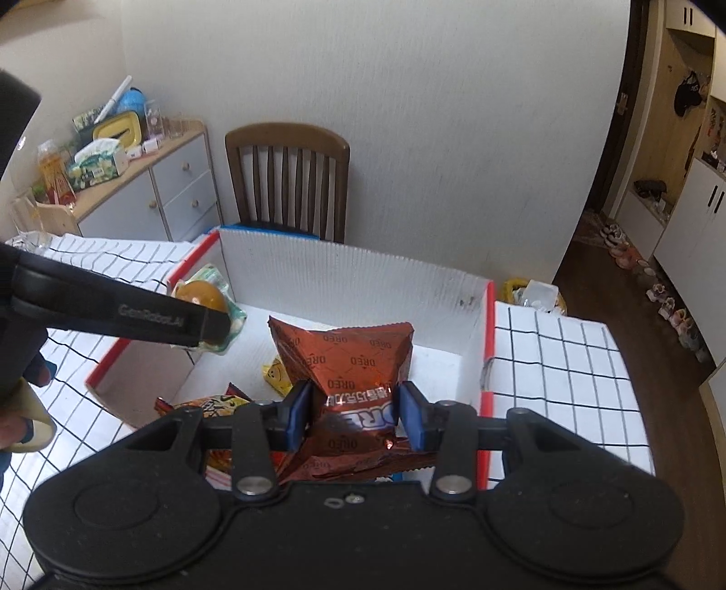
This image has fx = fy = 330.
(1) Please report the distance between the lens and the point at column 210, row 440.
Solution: 8.2 cm
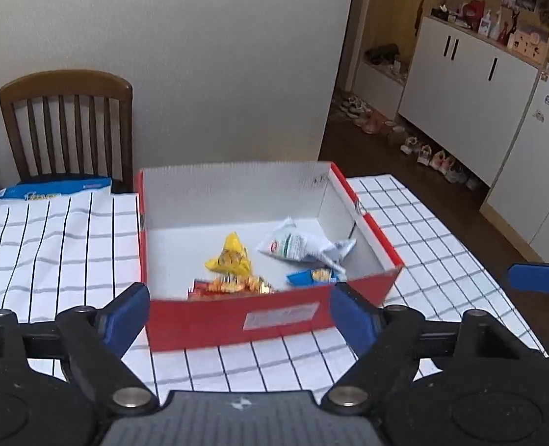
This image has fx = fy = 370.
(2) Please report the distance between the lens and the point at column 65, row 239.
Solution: 45.7 cm
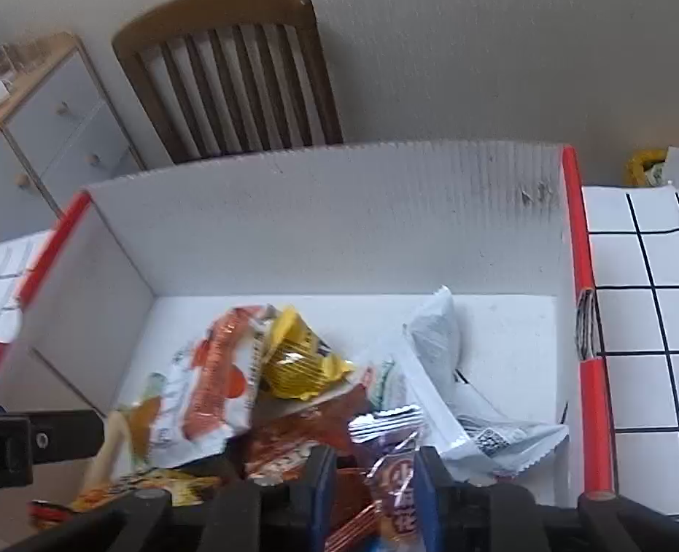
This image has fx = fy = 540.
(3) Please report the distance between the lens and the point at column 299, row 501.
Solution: 9.6 cm
